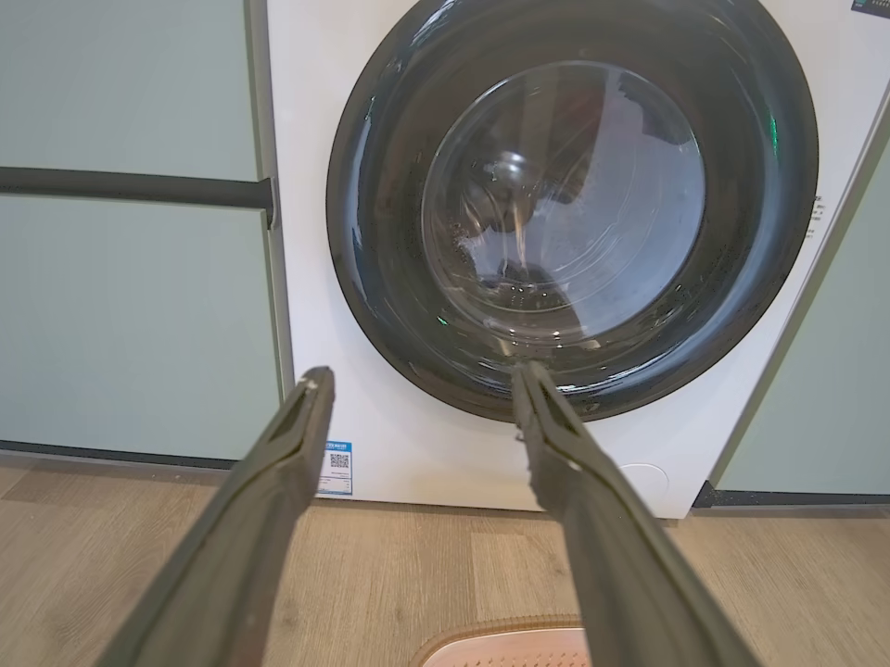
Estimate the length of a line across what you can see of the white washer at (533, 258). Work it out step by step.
Actual span ≈ 60.7 cm
Endpoints: (285, 258), (815, 258)
Span in the image = 815 - 285 = 530 px
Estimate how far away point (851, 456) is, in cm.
68.0
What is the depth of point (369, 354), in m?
0.570
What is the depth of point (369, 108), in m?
0.410
